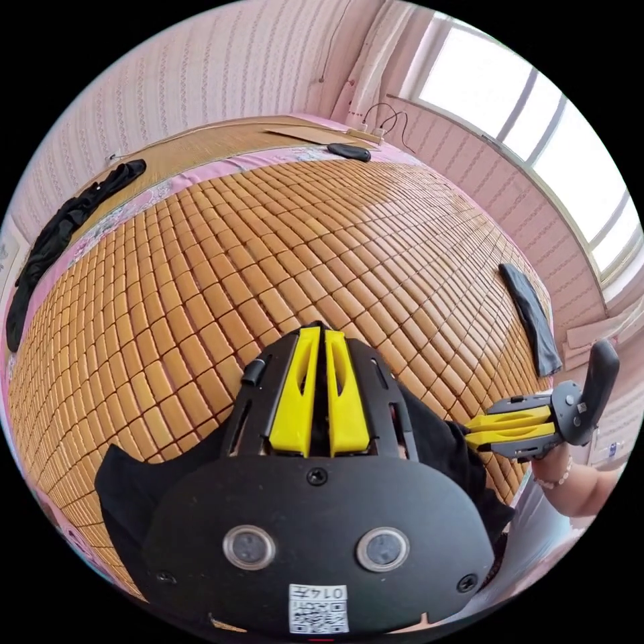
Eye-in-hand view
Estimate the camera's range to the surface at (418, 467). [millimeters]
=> Maybe 46 millimeters.
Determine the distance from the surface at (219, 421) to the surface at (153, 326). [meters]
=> Best guess: 0.122 meters.
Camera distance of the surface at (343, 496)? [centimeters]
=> About 4.0 centimeters.
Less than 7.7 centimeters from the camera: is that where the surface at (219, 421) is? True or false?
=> False.
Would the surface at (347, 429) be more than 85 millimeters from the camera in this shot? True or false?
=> False.
